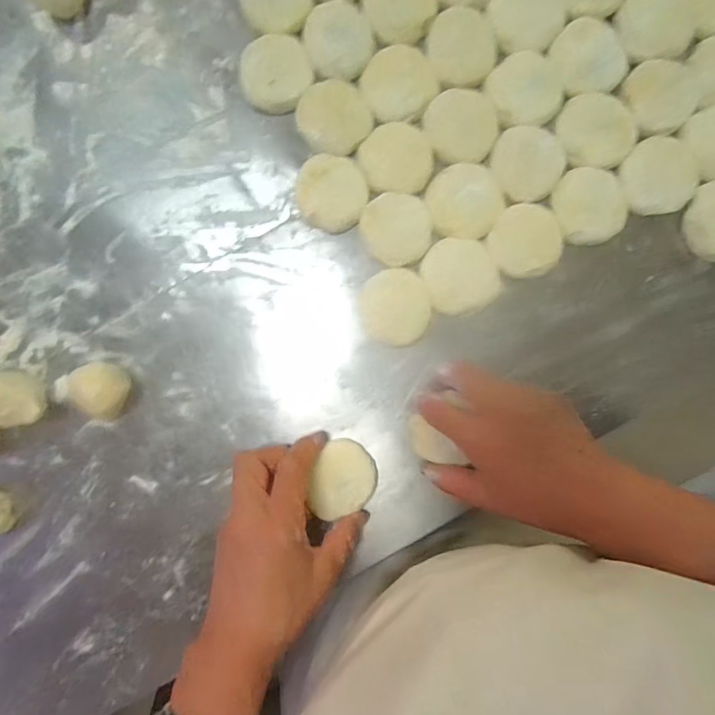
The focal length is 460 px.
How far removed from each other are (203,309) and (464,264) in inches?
8.67

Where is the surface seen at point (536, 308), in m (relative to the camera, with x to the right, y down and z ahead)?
(0.149, -0.041, 0.387)

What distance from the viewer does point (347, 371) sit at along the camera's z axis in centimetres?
39.2

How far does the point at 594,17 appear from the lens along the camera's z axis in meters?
0.37

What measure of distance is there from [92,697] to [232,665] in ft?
0.66

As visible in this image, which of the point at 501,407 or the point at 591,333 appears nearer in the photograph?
the point at 501,407

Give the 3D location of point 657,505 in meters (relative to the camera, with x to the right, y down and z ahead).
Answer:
(0.188, 0.092, 0.291)

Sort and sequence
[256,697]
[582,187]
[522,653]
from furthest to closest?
[582,187]
[256,697]
[522,653]

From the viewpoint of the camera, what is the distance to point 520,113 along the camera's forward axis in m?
0.37

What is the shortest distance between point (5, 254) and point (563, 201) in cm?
46.1

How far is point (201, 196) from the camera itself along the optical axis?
38.9 centimetres

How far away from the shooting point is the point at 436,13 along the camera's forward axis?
0.37 m

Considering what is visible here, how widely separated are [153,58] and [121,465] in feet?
1.13

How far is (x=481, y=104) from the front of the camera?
374 millimetres

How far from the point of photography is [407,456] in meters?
0.39

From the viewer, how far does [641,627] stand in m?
0.20

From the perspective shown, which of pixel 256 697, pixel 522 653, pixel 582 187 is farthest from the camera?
pixel 582 187

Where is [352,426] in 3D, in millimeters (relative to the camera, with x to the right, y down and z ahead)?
(-4, 59, 394)

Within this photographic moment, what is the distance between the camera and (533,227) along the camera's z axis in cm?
37.1

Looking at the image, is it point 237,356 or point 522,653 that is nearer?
point 522,653

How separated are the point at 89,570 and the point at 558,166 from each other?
516 mm

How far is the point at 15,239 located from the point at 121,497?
0.769 ft
